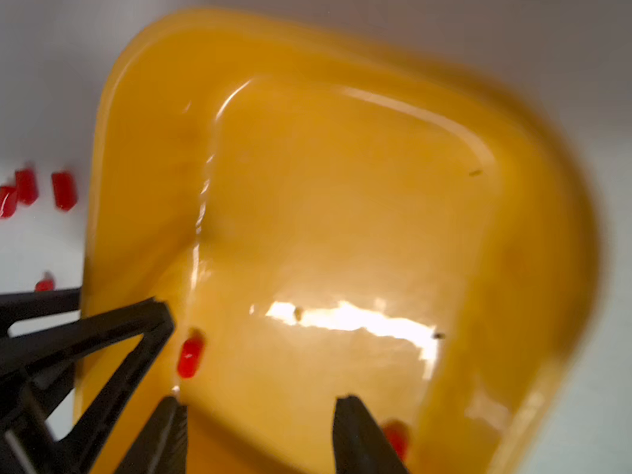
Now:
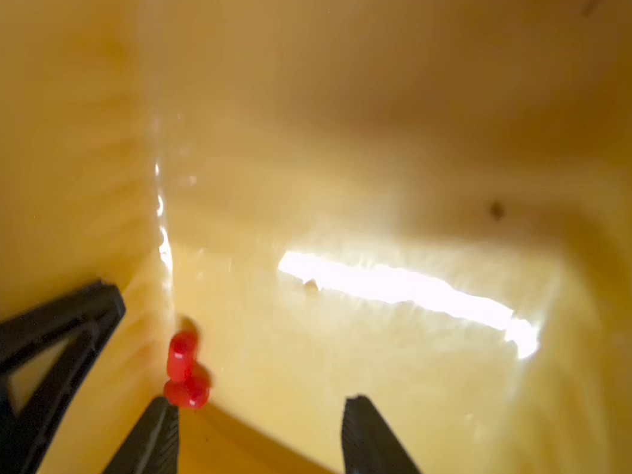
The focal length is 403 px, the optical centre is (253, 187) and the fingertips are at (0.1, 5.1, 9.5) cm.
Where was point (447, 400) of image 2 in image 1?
[380, 402]
